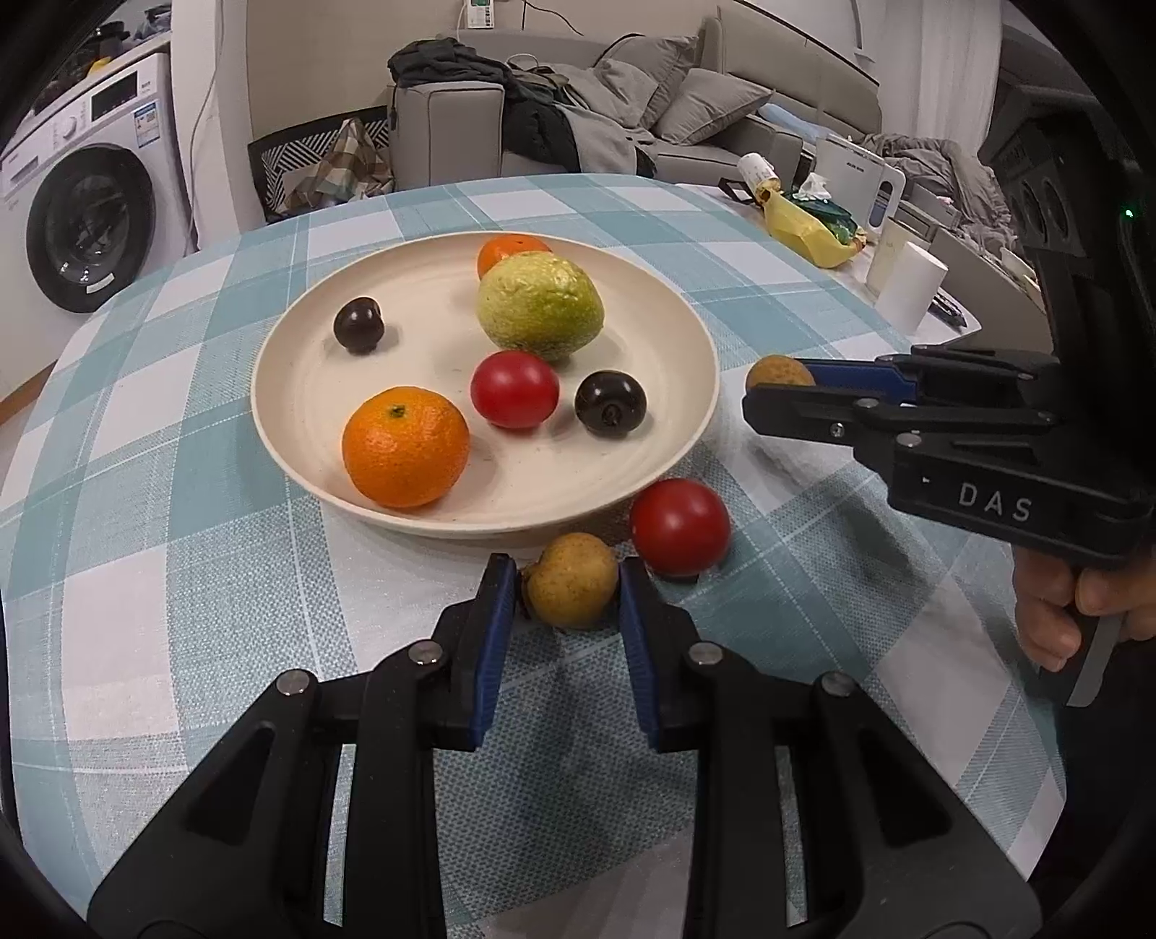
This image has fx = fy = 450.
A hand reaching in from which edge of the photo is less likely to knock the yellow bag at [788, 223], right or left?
Left
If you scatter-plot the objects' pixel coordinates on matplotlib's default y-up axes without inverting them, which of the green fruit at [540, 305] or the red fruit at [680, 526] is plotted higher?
The red fruit
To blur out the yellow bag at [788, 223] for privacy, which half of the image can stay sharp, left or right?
Left
